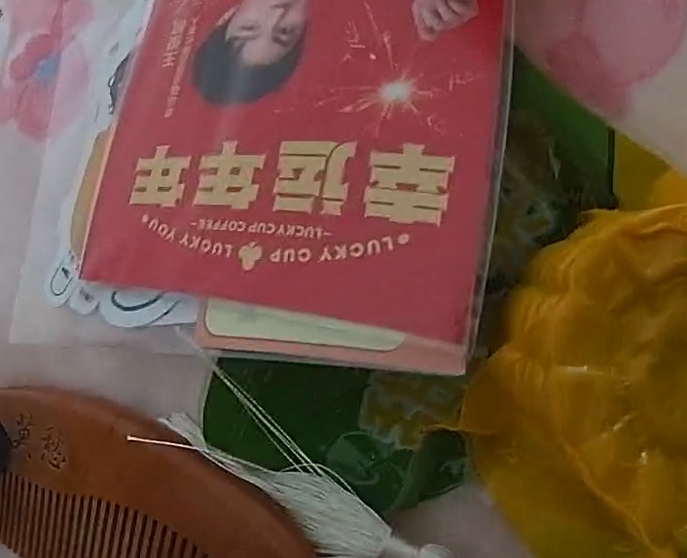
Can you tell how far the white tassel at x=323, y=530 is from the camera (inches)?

Around 4.2 inches.

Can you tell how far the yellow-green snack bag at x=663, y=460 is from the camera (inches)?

Around 2.7 inches.

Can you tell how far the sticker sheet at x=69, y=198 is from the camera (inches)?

Around 5.7 inches.

